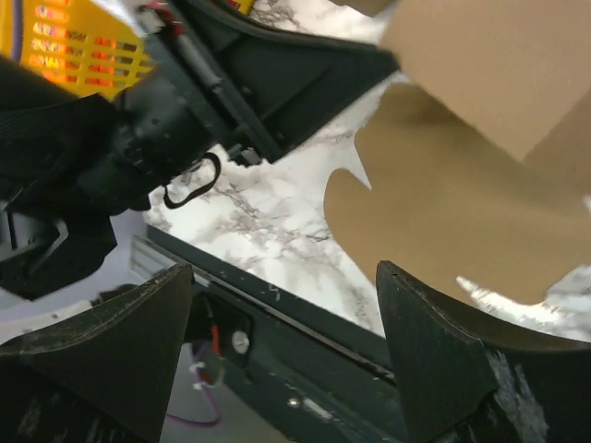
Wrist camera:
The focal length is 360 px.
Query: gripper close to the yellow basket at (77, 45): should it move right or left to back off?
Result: right
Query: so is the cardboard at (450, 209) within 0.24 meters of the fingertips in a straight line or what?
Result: yes
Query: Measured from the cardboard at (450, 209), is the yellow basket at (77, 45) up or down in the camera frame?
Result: up
